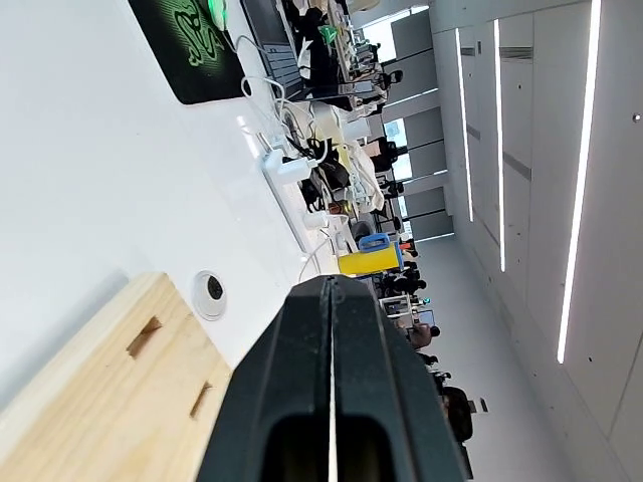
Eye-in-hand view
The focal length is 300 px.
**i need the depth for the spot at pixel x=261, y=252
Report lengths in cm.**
49.9 cm

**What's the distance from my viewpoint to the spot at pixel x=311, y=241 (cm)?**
70.1 cm

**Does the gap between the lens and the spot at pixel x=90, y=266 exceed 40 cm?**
no

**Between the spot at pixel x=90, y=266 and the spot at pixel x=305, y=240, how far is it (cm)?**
47.9 cm

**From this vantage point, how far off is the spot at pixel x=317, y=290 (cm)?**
8.2 cm

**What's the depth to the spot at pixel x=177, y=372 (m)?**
0.240 m

